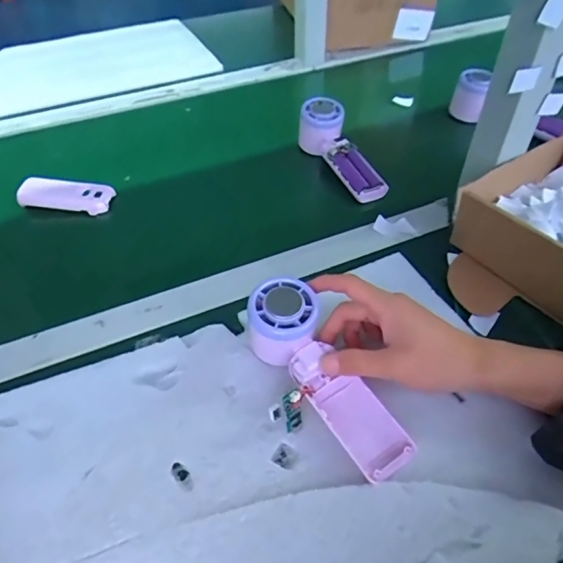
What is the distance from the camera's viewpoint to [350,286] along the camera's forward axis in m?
0.365

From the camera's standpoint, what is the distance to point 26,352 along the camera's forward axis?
41.0cm

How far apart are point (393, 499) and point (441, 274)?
0.752 ft

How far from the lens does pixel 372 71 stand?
33.90 inches

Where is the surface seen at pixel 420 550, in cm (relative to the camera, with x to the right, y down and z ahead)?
(8.6, 16.8, 29.3)

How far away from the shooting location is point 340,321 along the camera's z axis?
15.32 inches

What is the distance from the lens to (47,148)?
679 millimetres

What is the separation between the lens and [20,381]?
385 mm

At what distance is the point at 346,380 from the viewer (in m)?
0.359

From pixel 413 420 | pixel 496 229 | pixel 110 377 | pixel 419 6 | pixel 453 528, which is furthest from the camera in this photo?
pixel 419 6

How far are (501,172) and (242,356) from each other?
0.335 m

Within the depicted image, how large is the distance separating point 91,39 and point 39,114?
22.5 cm

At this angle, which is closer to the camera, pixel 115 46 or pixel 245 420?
pixel 245 420

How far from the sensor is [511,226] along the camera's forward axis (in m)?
0.411

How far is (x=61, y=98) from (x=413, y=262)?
71.2 cm

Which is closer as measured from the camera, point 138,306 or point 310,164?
point 138,306

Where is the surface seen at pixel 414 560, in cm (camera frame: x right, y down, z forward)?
(8.2, 17.2, 28.9)

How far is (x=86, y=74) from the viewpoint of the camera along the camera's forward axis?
834 millimetres

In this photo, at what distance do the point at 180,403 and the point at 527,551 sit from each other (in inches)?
10.05

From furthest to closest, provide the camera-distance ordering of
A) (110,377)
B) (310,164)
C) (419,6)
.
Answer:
(419,6) → (310,164) → (110,377)

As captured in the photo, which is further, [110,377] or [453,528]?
[110,377]

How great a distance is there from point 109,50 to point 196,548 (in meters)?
0.826

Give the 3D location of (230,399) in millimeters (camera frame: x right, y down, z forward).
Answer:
(-40, 94, 372)
